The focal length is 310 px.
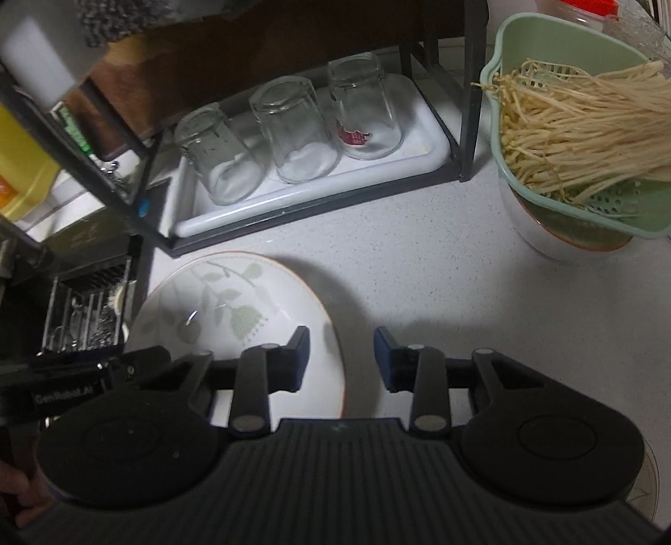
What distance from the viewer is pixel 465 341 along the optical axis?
0.192m

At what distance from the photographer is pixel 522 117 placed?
13.7cm

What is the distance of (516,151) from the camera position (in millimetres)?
142

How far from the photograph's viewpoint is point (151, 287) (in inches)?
10.56

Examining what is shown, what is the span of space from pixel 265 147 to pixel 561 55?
27.3cm

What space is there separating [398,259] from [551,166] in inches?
5.07

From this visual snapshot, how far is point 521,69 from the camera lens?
13.6 cm

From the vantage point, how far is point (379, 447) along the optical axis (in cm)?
4.9

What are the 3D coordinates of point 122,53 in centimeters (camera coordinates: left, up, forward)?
(19.0, 17.9, 17.5)

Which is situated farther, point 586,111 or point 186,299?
point 186,299

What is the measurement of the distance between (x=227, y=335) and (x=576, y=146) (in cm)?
26.6

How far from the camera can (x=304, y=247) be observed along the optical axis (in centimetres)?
25.0

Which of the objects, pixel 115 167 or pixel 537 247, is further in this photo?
pixel 115 167

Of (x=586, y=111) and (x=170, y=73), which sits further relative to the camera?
(x=170, y=73)

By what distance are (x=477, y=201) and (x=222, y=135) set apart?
23.4 cm

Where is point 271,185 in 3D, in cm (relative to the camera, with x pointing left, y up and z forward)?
(6.4, 6.8, 28.3)

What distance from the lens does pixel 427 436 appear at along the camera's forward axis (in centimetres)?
5.2
